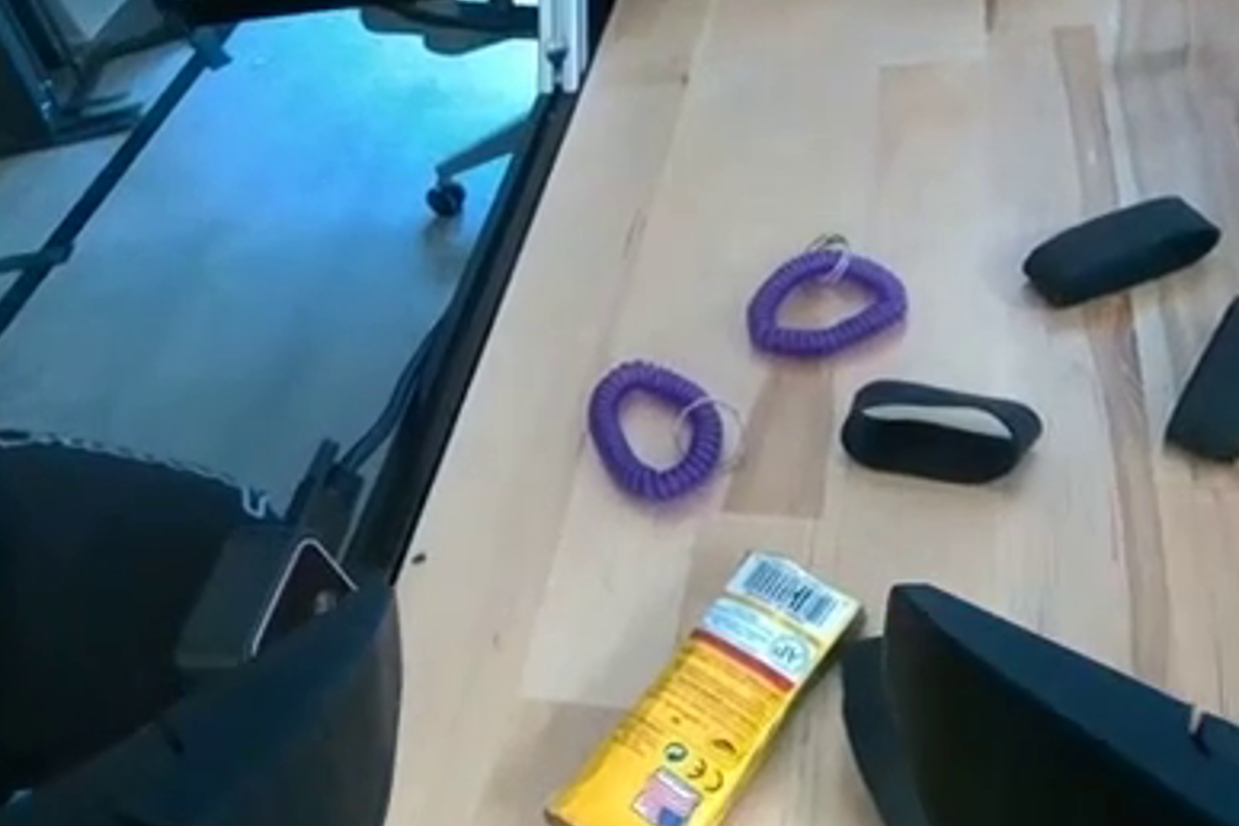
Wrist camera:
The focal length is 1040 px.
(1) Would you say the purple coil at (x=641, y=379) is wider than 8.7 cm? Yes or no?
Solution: No.
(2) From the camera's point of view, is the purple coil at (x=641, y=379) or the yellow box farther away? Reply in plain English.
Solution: Comparing the purple coil at (x=641, y=379) and the yellow box, the more distant object is the purple coil.
